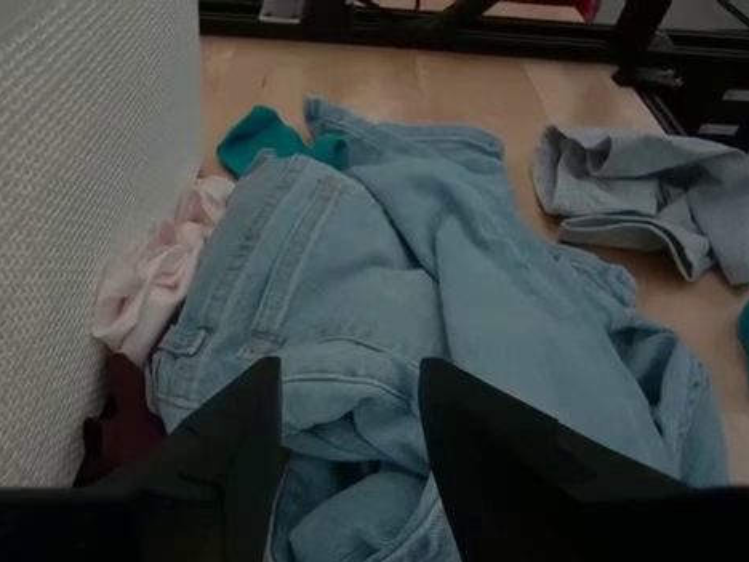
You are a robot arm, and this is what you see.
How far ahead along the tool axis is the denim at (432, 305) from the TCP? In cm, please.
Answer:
~14.3 centimetres.
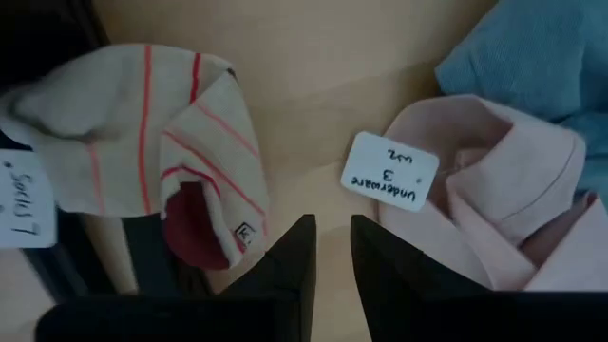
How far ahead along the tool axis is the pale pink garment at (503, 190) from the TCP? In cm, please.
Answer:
~4.4 centimetres.
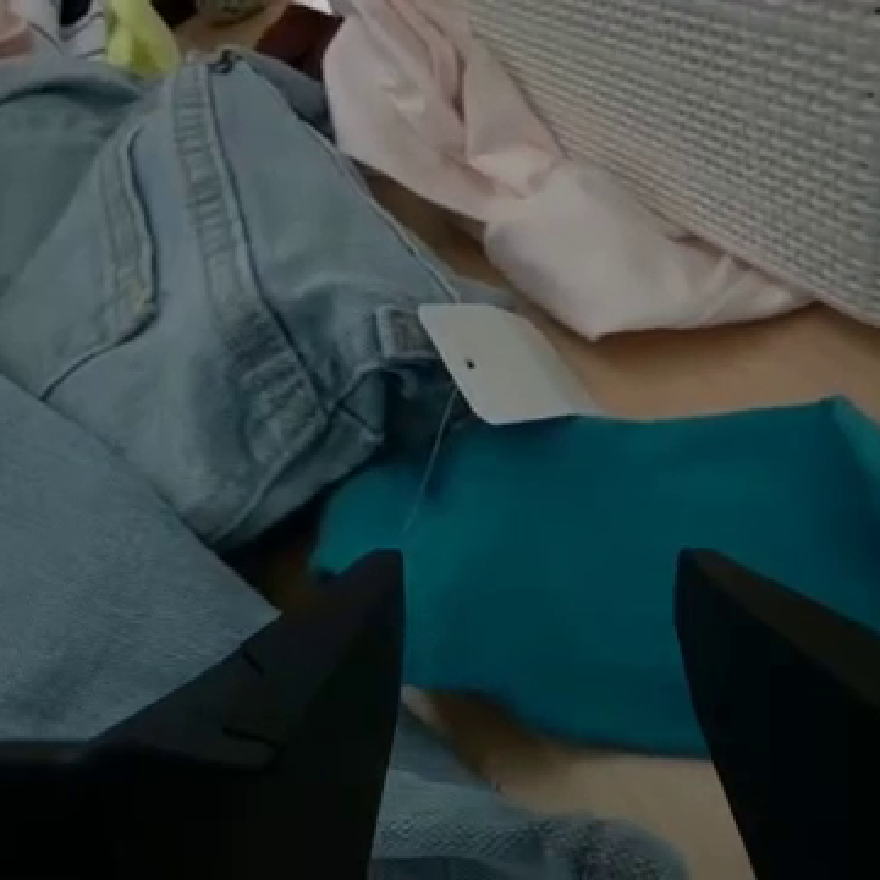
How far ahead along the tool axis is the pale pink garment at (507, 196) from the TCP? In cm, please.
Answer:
~15.9 centimetres.
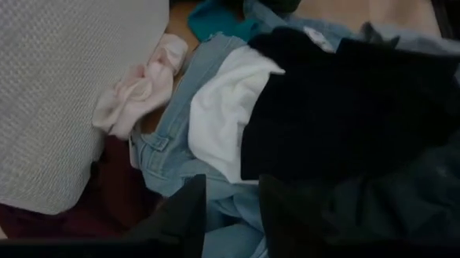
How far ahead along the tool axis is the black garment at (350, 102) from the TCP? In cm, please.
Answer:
~10.3 centimetres.
